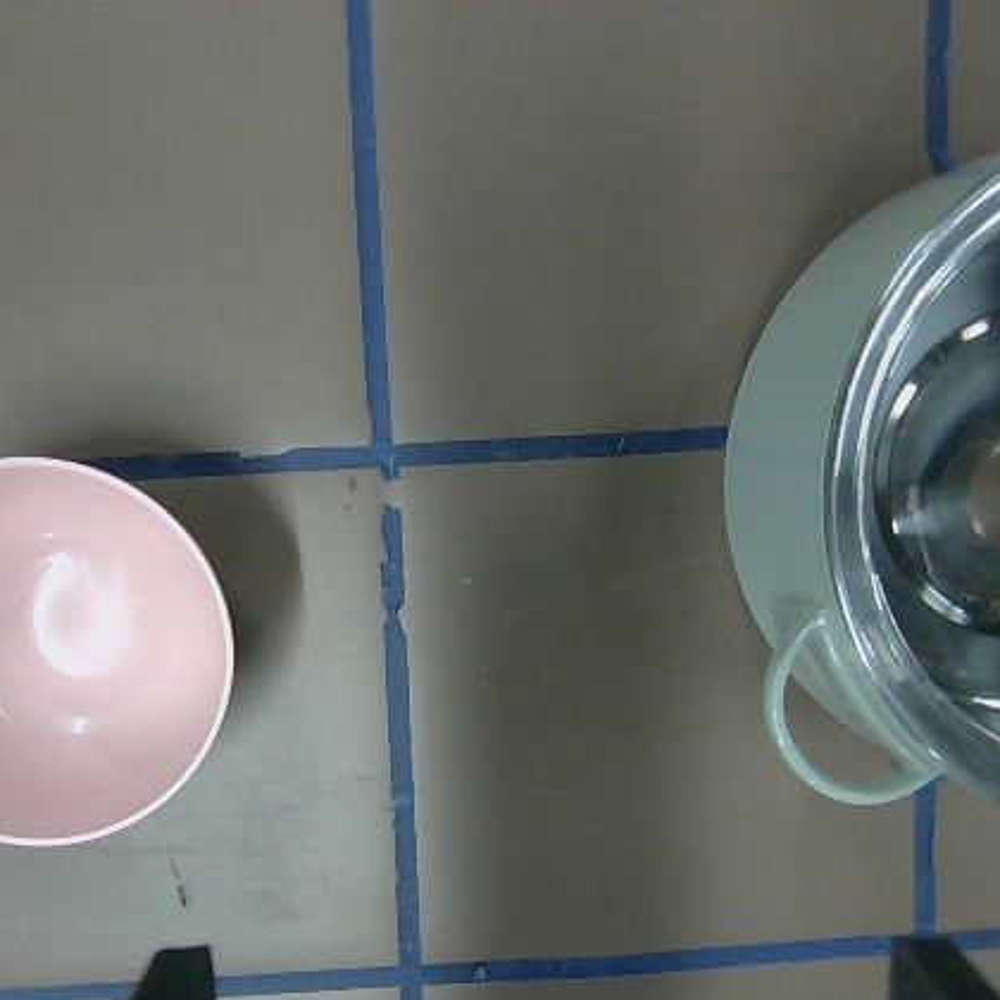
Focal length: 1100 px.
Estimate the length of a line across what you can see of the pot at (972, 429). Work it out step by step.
Real size ≈ 20.2 cm
Opposite edges: (970, 167), (970, 784)
Apparent size = 784 - 167 = 617 px
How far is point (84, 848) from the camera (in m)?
0.497
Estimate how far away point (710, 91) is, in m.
0.465
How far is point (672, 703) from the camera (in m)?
0.497
